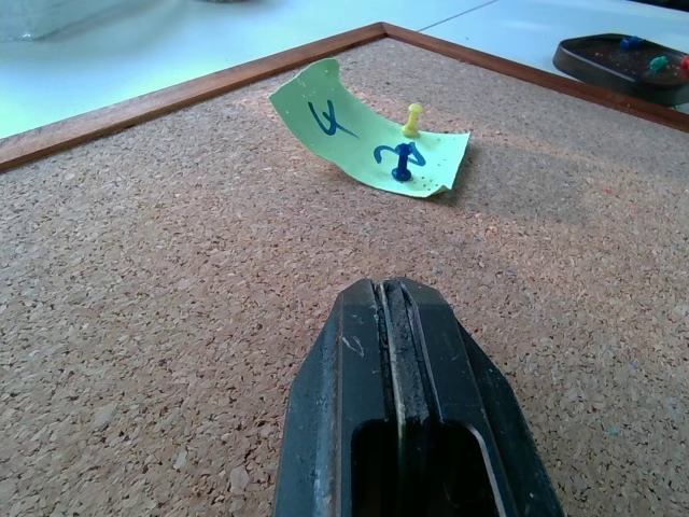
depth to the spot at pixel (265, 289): 12 cm
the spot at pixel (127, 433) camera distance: 9 cm
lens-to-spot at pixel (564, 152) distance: 18 cm
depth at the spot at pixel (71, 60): 24 cm
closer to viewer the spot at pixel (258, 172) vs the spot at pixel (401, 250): the spot at pixel (401, 250)
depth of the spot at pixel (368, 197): 15 cm
